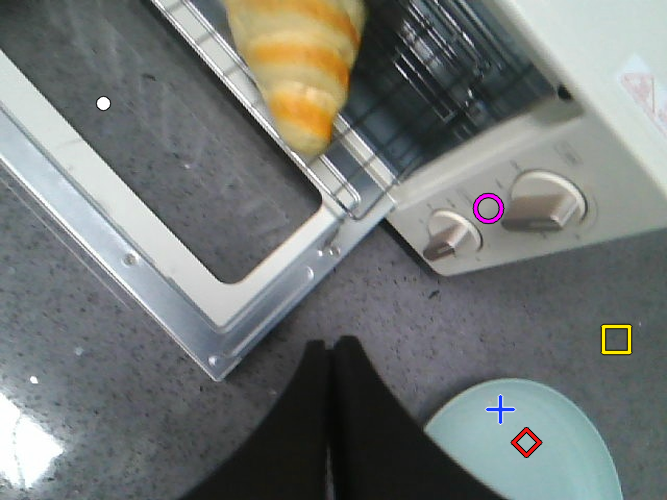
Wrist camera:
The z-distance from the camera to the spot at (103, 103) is 32.6 centimeters.
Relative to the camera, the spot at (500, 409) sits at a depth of 38.2 centimeters.
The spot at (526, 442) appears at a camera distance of 38.6 centimeters.
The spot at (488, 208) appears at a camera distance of 27.8 centimeters.
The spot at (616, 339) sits 45.5 centimeters from the camera.
